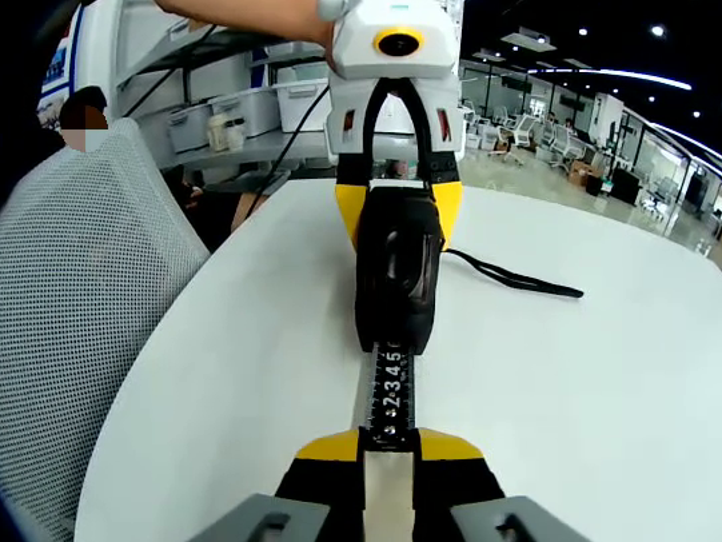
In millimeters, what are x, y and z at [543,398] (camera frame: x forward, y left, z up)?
(138, -114, -79)

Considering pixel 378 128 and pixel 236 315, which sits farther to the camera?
pixel 378 128

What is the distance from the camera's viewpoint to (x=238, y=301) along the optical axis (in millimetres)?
221

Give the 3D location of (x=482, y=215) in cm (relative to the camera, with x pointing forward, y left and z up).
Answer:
(34.6, -15.8, 7.6)

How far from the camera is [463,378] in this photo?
157 mm

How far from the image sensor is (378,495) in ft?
0.34

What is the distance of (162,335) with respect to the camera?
18.8 centimetres

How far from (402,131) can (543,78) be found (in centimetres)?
550.4

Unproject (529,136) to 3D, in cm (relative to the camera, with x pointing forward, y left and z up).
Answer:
(394.6, -284.6, 246.1)

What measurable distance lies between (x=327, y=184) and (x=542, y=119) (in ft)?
18.02

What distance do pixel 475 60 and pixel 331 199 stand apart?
5.93m

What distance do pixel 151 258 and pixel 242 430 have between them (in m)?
0.20

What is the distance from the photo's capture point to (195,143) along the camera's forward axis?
115.6cm

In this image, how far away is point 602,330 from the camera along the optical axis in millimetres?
178

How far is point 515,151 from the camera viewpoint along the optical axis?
4.06 meters

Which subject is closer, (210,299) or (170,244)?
(210,299)

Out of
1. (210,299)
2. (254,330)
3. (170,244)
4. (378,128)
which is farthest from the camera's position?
(378,128)

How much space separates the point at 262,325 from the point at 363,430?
123 millimetres

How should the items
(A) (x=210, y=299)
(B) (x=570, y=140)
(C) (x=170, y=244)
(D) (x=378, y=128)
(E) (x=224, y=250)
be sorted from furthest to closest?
(B) (x=570, y=140) → (D) (x=378, y=128) → (E) (x=224, y=250) → (C) (x=170, y=244) → (A) (x=210, y=299)

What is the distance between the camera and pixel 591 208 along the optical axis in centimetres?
253.3

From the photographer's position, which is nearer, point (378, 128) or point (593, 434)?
point (593, 434)

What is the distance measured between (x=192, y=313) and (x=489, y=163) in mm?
4006

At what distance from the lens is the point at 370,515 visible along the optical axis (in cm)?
9.5
